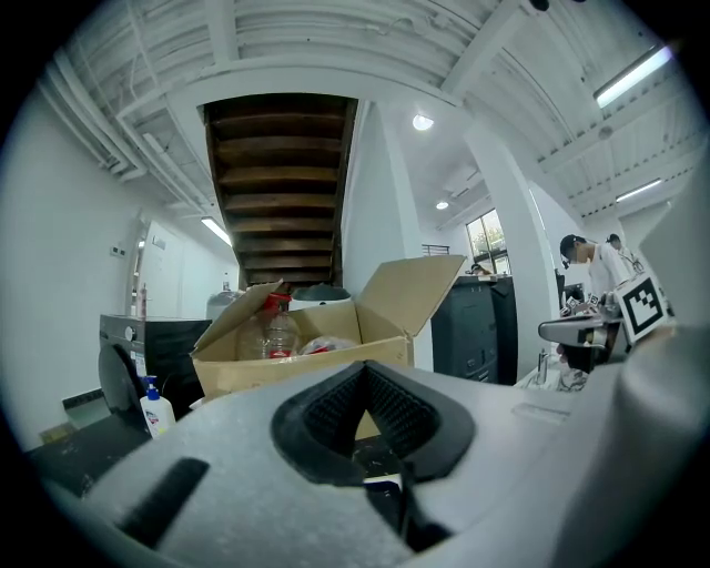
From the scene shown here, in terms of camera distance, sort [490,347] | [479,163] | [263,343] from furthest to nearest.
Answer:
[479,163]
[490,347]
[263,343]

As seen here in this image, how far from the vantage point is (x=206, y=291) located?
2392 millimetres

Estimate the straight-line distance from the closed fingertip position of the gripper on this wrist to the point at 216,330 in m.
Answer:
0.411

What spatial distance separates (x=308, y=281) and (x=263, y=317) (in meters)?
1.711

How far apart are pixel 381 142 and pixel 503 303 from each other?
1421 mm

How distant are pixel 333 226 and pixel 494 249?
5.470 meters

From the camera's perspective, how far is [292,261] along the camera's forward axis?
2079 millimetres

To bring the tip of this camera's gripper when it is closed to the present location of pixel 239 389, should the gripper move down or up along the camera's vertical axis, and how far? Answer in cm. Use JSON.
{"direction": "down", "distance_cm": 18.2}

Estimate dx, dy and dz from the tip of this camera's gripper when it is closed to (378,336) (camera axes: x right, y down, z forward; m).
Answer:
(0.063, 0.151, 0.491)

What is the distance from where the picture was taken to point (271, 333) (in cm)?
58.3

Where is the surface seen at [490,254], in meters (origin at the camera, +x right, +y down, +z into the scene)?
(4.372, -0.905, 4.722)

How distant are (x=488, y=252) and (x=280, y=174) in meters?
6.168

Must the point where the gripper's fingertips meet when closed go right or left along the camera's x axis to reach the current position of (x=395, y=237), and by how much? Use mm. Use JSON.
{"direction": "right", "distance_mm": 163}

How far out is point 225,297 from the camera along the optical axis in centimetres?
124.1

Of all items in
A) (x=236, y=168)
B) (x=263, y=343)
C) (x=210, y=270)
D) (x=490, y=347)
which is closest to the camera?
(x=263, y=343)

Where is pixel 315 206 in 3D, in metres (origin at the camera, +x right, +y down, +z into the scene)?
(-0.440, -0.751, 1.569)

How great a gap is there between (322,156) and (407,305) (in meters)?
1.509

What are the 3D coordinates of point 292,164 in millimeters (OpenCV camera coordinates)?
(-625, -1090, 1312)

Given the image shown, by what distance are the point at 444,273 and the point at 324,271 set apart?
2.076 metres

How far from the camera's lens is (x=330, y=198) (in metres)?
1.592

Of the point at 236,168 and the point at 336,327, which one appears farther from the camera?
the point at 236,168

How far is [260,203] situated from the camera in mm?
1424

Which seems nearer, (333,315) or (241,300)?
(241,300)

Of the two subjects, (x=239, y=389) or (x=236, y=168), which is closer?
(x=239, y=389)

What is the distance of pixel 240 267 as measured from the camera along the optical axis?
6.189 feet

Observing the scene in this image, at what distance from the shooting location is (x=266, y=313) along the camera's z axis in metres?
0.665

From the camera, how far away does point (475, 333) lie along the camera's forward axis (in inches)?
31.84
